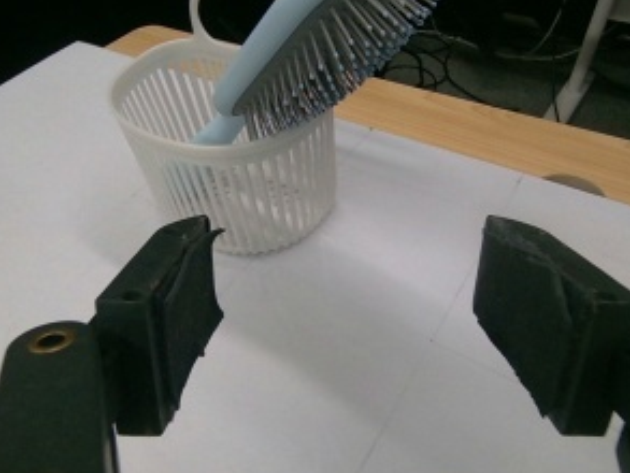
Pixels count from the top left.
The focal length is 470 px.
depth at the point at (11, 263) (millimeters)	315
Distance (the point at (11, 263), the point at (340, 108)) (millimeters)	291
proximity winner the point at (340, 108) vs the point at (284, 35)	point at (284, 35)
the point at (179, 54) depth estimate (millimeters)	309
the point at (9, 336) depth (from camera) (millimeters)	274
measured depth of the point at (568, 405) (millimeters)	76
